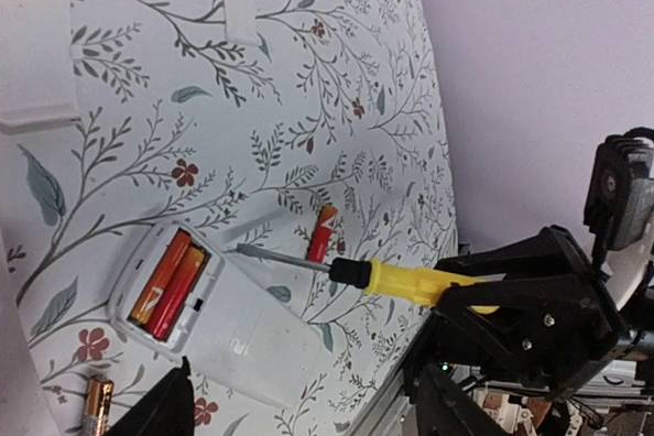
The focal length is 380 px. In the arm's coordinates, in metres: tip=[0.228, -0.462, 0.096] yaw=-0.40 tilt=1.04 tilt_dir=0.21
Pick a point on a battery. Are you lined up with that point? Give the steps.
Battery: pixel (165, 315)
Going straight down, the gripper lands at: (155, 334)
Offset right in the picture ≈ 0.005 m
Offset up in the picture ≈ 0.007 m
Picture right, in the arm's axes = (cos(yaw), sin(yaw)) = (cos(-0.40), sin(-0.40)) = (0.921, -0.389)
Picture up, in the arm's axes = (-sin(yaw), cos(yaw)) = (0.389, 0.921)
Move = offset right × picture right + offset up × picture up = 0.005 × (0.921, -0.389) + 0.007 × (0.389, 0.921) = (0.007, 0.005) m
Goal = tip + move = (0.228, -0.462) + (0.007, 0.005) = (0.235, -0.457) m
Length of the move = √(0.007² + 0.005²) = 0.009 m
Lined up (within 0.02 m)? 0.009 < 0.02, so yes
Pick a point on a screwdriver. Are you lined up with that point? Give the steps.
Screwdriver: pixel (422, 285)
Going straight down, the gripper lands at: (155, 334)
Offset right in the picture ≈ 0.101 m
Offset up in the picture ≈ 0.015 m
Picture right, in the arm's axes = (cos(yaw), sin(yaw)) = (cos(-0.40), sin(-0.40)) = (0.921, -0.389)
Picture up, in the arm's axes = (-sin(yaw), cos(yaw)) = (0.389, 0.921)
Move = offset right × picture right + offset up × picture up = 0.101 × (0.921, -0.389) + 0.015 × (0.389, 0.921) = (0.099, -0.025) m
Goal = tip + move = (0.228, -0.462) + (0.099, -0.025) = (0.327, -0.487) m
Length of the move = √(0.099² + (-0.025)²) = 0.102 m
Lined up (within 0.02 m)? 0.102 ≥ 0.02, so no
